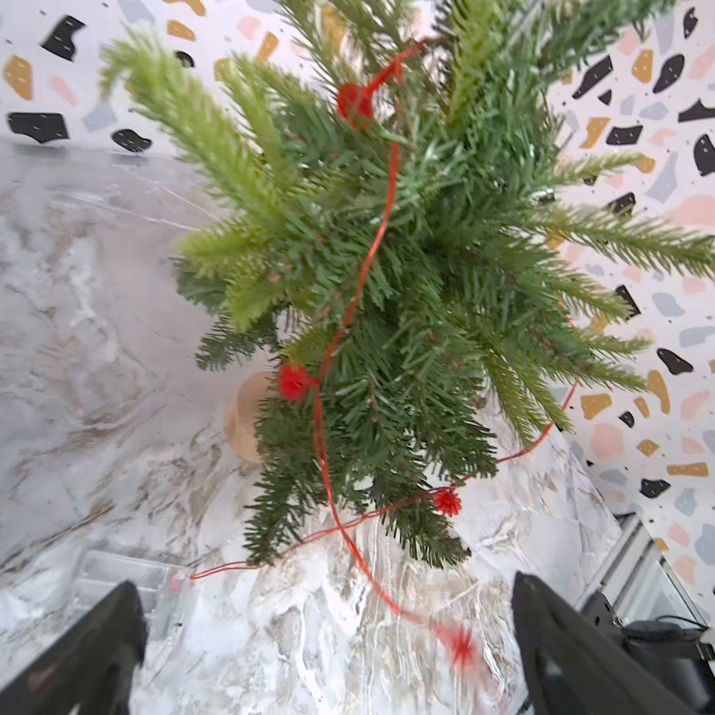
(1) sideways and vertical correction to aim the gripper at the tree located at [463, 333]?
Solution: Right by 2.4 inches and up by 0.8 inches
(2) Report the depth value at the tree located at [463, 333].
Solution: 7.3 inches
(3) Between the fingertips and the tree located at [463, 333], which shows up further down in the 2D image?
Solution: The fingertips
